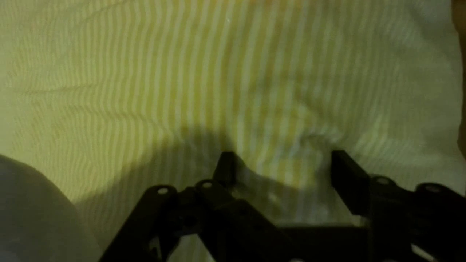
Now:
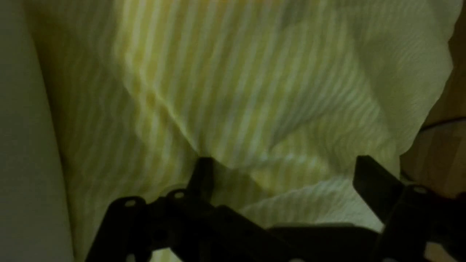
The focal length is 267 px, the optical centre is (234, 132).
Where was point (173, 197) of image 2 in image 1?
on the gripper
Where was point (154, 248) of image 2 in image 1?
on the gripper
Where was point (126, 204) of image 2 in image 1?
on the gripper
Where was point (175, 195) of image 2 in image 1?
on the gripper
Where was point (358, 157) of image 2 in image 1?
on the gripper
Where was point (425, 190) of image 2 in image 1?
on the gripper
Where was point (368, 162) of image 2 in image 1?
on the gripper
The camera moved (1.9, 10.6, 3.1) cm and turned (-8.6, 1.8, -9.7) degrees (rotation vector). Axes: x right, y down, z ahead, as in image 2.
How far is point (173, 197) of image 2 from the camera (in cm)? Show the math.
In image 1: it moves with the camera, so can't triangulate
Estimated depth ≈ 11.2 cm
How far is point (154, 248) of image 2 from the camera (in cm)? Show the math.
In image 1: it moves with the camera, so can't triangulate
Estimated depth ≈ 11.3 cm
